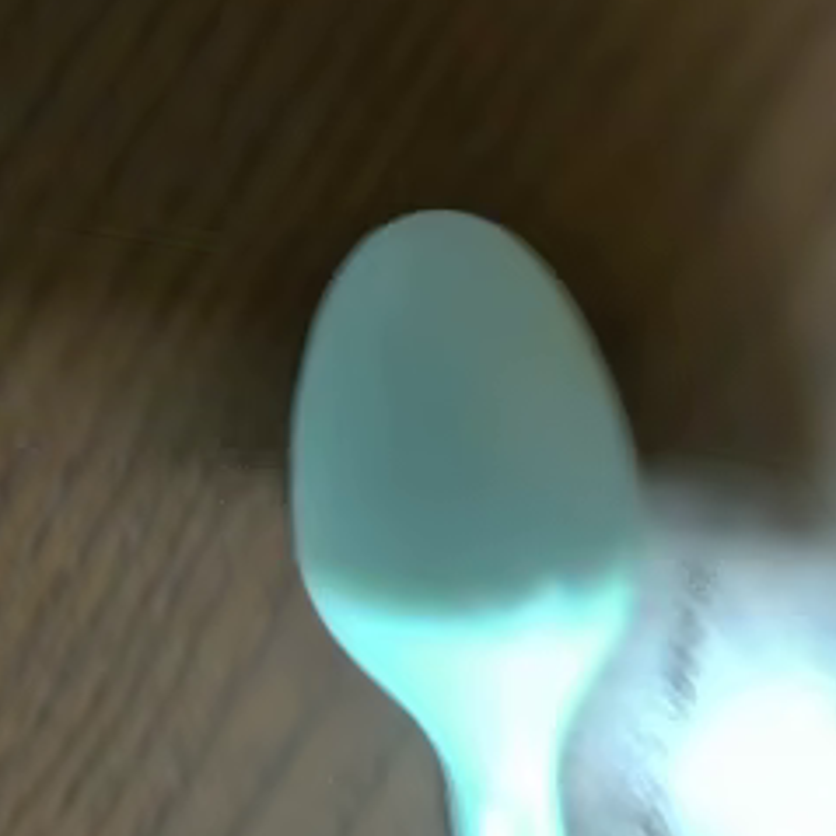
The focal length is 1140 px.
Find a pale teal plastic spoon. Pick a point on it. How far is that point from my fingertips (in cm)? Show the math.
Where the fingertips would meet: pixel (431, 818), depth ≈ 9.5 cm
Pale teal plastic spoon: pixel (463, 473), depth ≈ 11.1 cm
Forward = object depth - fingertip depth = 11.1 - 9.5 = 1.6 cm
Right of the fingertips ≈ 0.3 cm
Down from the fingertips ≈ -2.8 cm
Straight-line distance = sqrt(forward^2 + right^2 + down^2) = sqrt(1.6^2 + 0.3^2 + (-2.8)^2) = 3.2 cm
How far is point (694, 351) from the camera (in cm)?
11.3
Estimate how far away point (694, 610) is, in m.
0.120
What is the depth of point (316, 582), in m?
0.114
